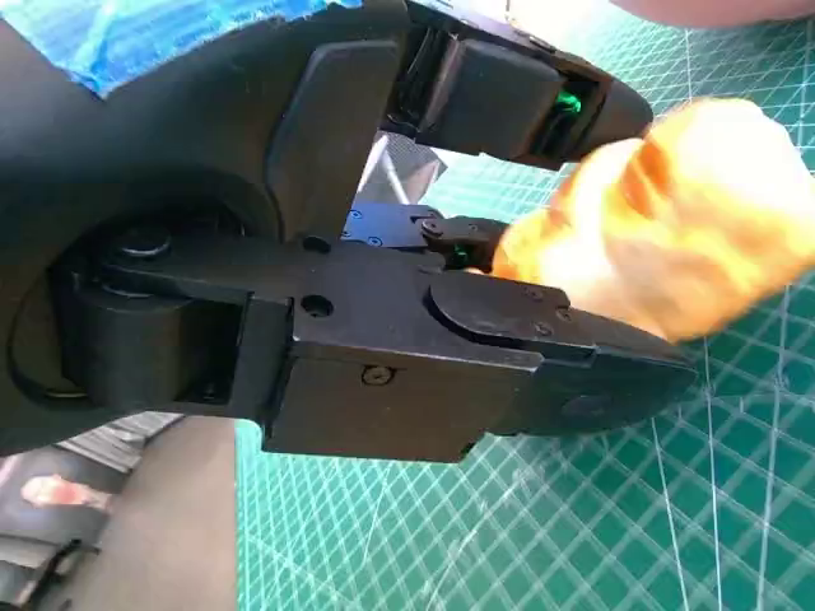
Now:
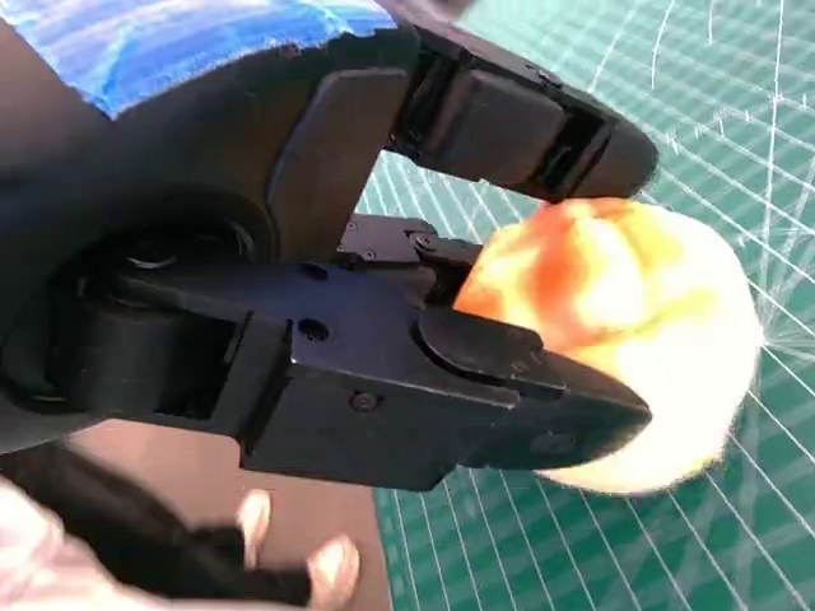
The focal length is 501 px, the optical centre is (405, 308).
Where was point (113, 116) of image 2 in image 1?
moved
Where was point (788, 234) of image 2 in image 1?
out of view
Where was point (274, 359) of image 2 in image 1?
on the gripper
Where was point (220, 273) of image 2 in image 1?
on the gripper
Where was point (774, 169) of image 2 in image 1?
[677, 512]
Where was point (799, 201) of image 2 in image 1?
[717, 571]
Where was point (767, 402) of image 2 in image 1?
out of view
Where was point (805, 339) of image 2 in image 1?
out of view
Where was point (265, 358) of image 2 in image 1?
on the gripper
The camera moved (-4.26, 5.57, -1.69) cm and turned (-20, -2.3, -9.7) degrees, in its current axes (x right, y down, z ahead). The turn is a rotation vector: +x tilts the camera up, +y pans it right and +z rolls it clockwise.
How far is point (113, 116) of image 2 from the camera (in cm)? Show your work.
In image 1: it moved, so can't triangulate
Estimated depth ≈ 4.9 cm
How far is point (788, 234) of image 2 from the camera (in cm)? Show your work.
In image 1: out of view, so can't triangulate
Estimated depth ≈ 12.9 cm
